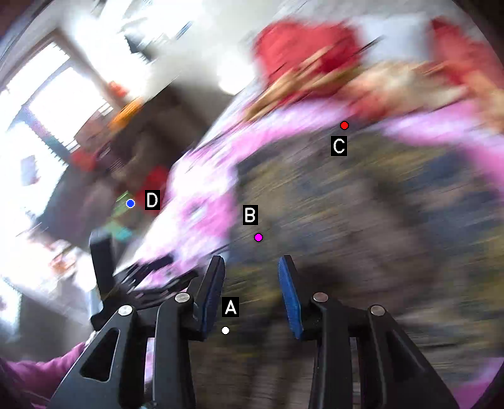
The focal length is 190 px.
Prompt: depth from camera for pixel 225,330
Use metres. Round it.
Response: 0.19

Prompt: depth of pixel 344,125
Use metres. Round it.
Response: 0.20

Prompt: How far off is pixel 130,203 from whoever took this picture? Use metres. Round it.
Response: 1.78

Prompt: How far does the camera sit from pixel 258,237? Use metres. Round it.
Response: 0.23

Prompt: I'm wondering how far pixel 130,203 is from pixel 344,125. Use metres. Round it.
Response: 2.11

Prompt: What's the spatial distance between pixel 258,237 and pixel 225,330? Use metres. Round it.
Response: 0.12

